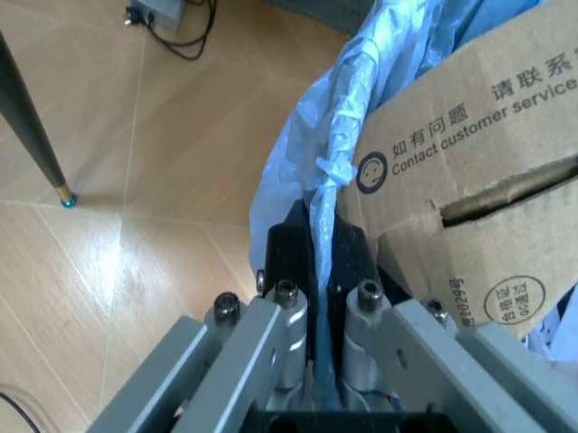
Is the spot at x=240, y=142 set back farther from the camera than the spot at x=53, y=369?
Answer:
yes
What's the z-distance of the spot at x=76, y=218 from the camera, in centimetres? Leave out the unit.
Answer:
73.1
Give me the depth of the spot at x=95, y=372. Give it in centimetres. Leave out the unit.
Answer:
69.5
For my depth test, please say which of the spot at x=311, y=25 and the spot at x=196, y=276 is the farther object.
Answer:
spot at x=311, y=25
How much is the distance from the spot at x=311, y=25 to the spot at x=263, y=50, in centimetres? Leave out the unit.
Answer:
20.5
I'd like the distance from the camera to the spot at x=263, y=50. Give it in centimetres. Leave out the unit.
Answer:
97.5
